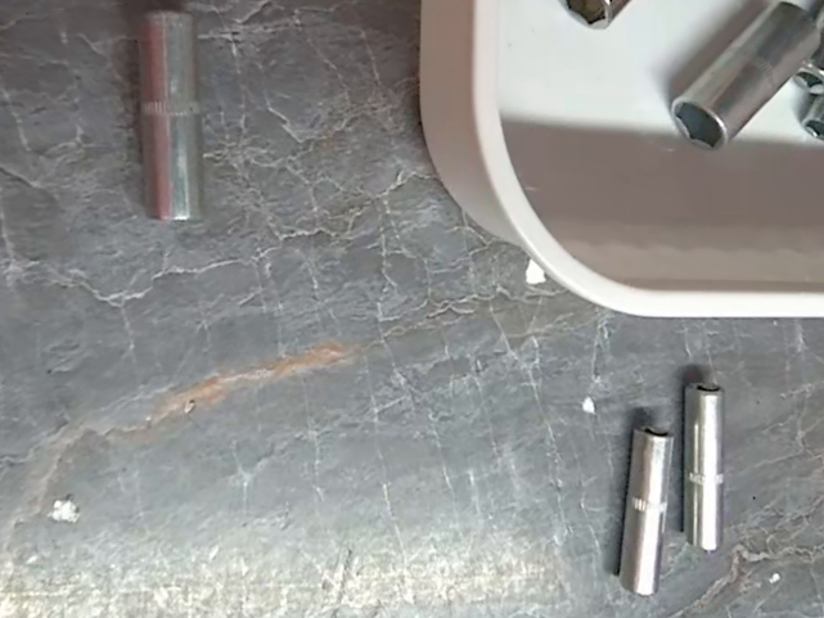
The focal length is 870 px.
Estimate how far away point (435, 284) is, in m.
0.250
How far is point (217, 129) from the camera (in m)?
0.229
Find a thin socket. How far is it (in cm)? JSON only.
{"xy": [768, 49], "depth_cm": 26.2}
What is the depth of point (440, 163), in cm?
22.7
